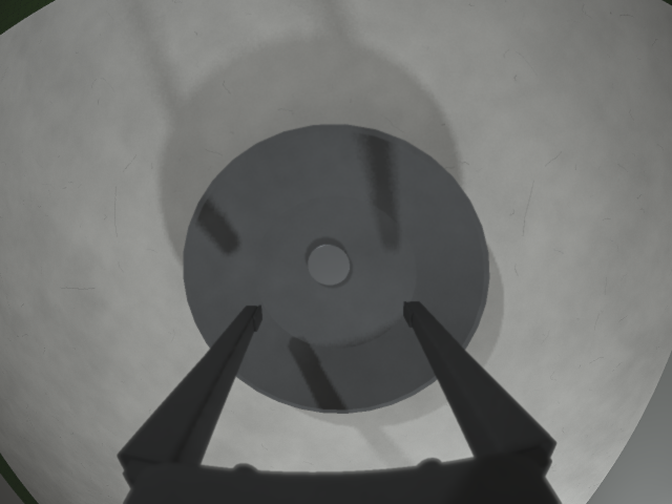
The plate near (382,239) has a depth from the camera of 17.2 cm.
As the crow flies, the coin near (329,264) to the plate near (382,239) is 3.0 cm.
The depth of the coin near (329,264) is 17.5 cm.
From the lens, pixel (276,333) is about 18.8 cm away.
The range offset of pixel (133,276) beyond pixel (190,87) is 3.3 cm.
The range from the camera to pixel (334,343) is 19.0 cm.
